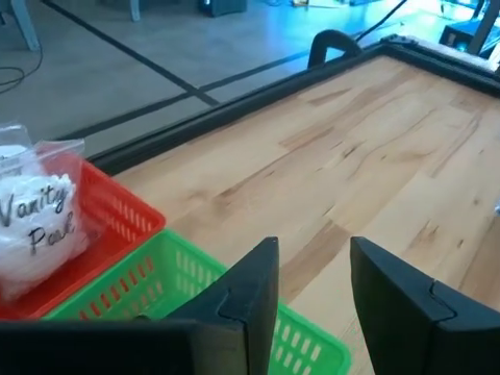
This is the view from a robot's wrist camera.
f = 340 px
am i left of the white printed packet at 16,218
No.

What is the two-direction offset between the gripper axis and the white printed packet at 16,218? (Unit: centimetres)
Left 19.1 centimetres / down 3.7 centimetres.

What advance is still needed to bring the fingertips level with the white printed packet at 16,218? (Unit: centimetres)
10.4 centimetres.

